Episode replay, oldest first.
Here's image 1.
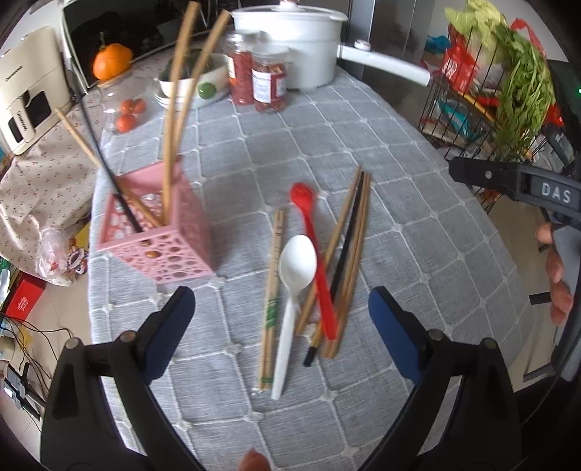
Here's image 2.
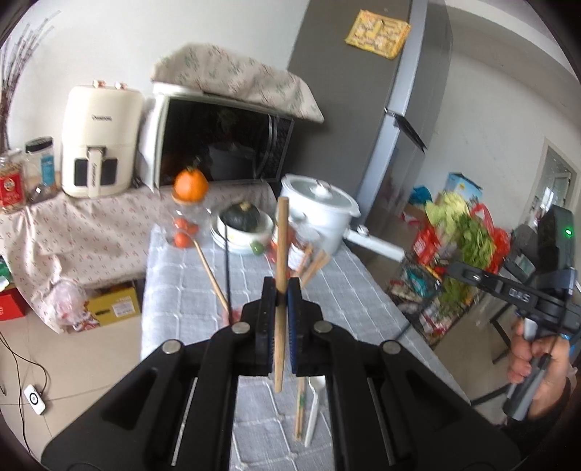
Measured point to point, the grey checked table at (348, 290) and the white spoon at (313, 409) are 34.8 centimeters apart.
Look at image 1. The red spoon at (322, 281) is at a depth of 20.5 centimeters.
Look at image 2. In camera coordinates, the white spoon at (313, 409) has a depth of 26.3 centimeters.
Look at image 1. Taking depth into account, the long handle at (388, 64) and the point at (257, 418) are 58.4 centimeters apart.
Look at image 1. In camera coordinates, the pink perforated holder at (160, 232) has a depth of 13.0 centimeters.
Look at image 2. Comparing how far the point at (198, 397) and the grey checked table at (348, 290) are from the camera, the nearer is the point at (198, 397).
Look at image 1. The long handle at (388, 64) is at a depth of 32.2 centimeters.
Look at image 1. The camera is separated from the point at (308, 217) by 24.7 centimeters.
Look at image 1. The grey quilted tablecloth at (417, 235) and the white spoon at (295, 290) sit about 16.6 centimeters from each other.
